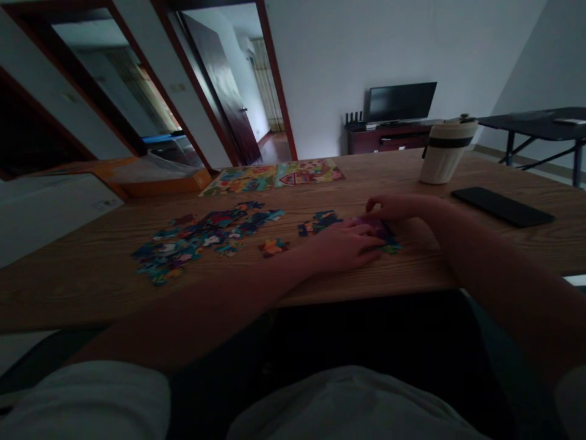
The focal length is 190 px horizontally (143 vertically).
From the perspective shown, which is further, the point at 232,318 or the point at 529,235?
the point at 529,235

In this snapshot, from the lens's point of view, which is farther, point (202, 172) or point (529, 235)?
point (202, 172)

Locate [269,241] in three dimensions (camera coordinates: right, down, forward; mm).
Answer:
(-43, 55, 386)

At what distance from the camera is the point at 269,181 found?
2.216 ft

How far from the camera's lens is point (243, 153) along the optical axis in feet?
10.00

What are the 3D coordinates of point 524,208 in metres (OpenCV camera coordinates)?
(0.466, -0.031, 0.332)

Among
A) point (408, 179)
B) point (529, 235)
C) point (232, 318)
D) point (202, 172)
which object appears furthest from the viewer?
point (202, 172)

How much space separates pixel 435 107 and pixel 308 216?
288.0cm

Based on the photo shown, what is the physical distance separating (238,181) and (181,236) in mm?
356

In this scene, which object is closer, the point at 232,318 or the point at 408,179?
the point at 232,318

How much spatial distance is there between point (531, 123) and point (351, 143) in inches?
63.36

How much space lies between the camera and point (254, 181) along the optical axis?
689mm

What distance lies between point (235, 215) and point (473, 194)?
1.863ft

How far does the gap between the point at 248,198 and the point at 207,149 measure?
8.363 ft

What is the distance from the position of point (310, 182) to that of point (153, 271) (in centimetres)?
47.0

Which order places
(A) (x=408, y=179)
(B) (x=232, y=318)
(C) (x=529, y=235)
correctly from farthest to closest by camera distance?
1. (A) (x=408, y=179)
2. (C) (x=529, y=235)
3. (B) (x=232, y=318)

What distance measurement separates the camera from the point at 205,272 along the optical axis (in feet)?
1.06

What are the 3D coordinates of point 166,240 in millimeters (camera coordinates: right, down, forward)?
(-261, 56, 446)

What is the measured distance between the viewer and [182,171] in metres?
0.65

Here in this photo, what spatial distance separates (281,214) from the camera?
1.520 ft

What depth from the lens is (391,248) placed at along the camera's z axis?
1.016ft

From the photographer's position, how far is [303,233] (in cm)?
39.1

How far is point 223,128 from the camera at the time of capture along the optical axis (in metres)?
2.50
